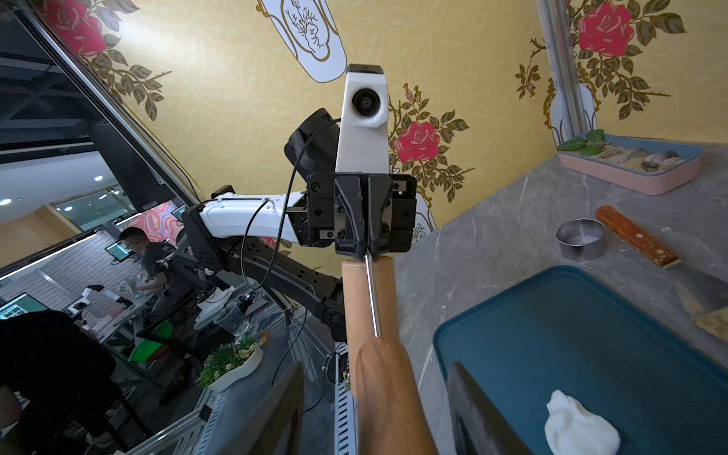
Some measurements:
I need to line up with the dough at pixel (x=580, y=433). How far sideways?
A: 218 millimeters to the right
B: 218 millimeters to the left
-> A
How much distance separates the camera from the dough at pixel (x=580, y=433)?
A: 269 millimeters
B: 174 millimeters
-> A
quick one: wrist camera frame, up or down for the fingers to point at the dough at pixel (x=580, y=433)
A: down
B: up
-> A
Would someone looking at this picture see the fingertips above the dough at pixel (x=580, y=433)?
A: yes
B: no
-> A
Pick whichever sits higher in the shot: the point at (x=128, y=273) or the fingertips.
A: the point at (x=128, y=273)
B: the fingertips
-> A
